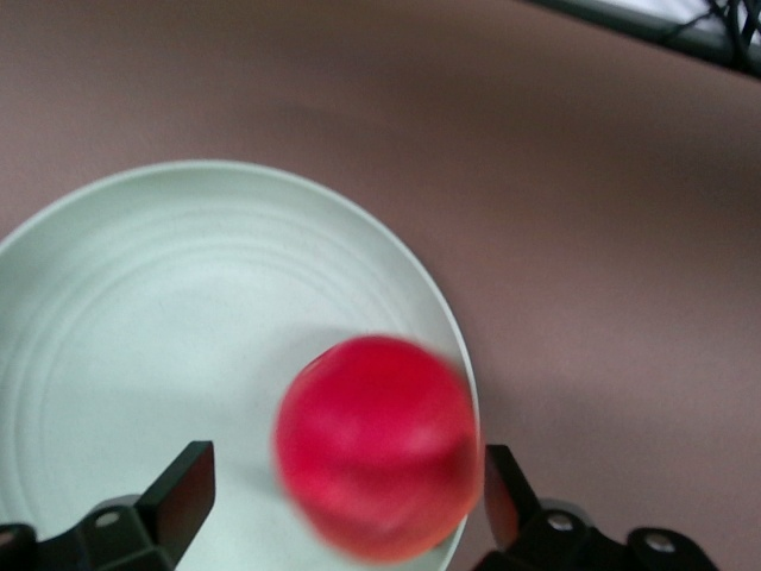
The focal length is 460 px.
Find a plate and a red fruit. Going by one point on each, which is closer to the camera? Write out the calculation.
Plate: pixel (178, 309), depth ≈ 21.2 cm
Red fruit: pixel (378, 462), depth ≈ 15.2 cm
Comparison: 15.2 < 21.2
Closer to the camera: red fruit
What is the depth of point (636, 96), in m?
0.24
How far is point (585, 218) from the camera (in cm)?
23.0
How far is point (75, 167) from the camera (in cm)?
21.9
